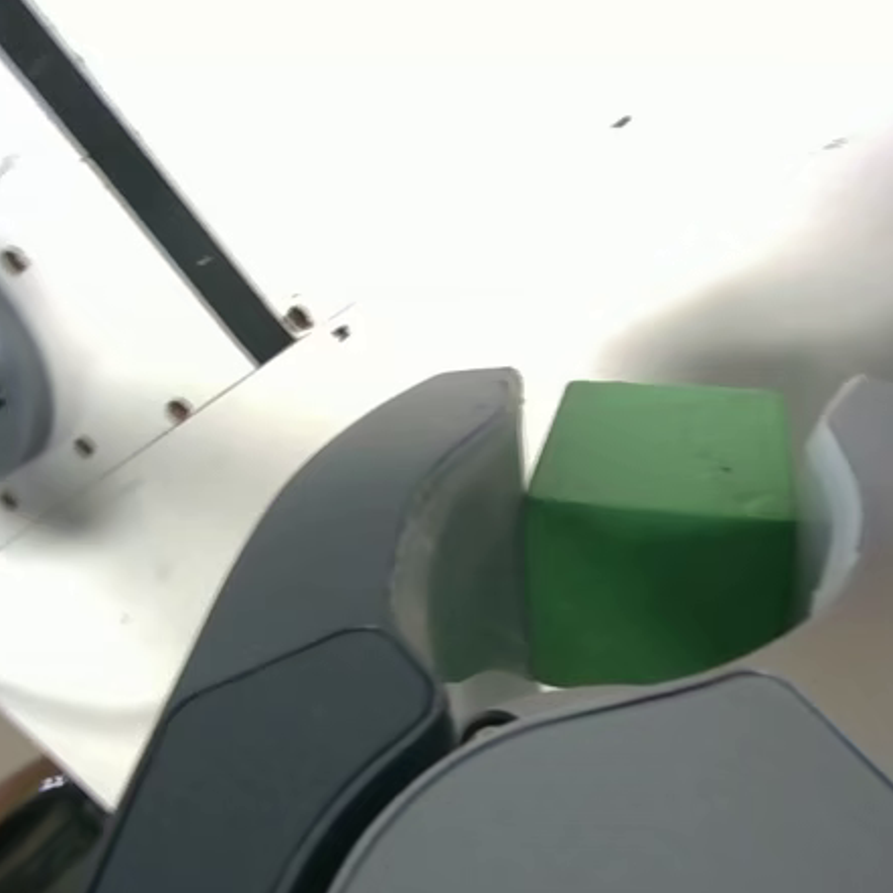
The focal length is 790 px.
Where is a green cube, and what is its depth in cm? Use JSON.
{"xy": [661, 543], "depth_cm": 10.9}
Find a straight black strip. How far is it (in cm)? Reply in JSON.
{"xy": [144, 185], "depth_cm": 23.0}
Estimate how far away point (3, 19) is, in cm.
21.6
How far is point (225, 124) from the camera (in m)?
0.214
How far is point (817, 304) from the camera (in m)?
0.195
